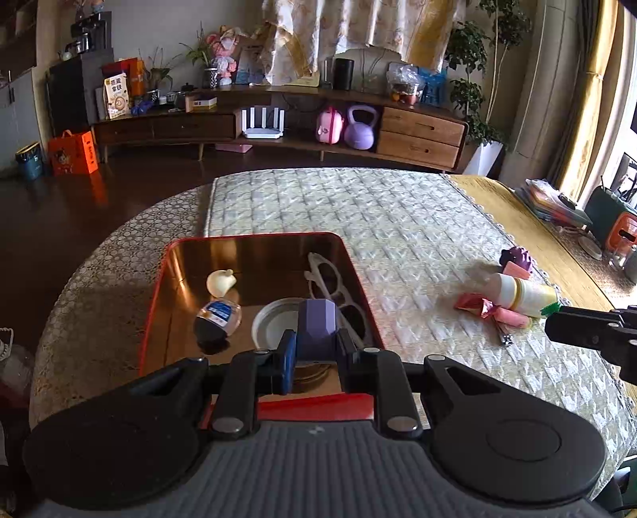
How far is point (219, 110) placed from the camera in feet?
5.082

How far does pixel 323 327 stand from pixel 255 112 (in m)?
1.853

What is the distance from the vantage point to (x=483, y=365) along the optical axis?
10.73 inches

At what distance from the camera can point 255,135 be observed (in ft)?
5.540

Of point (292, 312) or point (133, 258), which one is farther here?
point (133, 258)

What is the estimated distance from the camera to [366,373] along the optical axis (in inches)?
3.93

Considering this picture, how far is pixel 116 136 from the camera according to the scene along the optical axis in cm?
159.9

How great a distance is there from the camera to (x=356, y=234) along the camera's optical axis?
1.412 ft

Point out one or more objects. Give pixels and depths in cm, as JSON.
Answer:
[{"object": "small bottle", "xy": [219, 317], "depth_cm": 26.8}, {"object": "round lid", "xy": [275, 327], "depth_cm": 26.3}, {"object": "purple faceted block", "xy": [317, 329], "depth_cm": 14.8}, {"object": "red tin box", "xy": [255, 239], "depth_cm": 30.6}]

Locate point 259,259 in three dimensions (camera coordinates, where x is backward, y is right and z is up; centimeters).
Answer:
(-32.7, -6.2, 0.7)

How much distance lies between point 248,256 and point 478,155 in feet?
5.734

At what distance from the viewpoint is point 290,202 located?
0.478 meters

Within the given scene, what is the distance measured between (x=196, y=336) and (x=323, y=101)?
1853 millimetres

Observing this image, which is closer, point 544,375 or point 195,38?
point 544,375

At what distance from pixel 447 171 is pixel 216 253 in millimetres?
1716

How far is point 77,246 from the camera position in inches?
42.85

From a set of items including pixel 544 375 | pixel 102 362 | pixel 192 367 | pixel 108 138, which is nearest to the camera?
pixel 192 367

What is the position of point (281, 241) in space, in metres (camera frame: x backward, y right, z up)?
(-0.314, -0.035, 0.026)
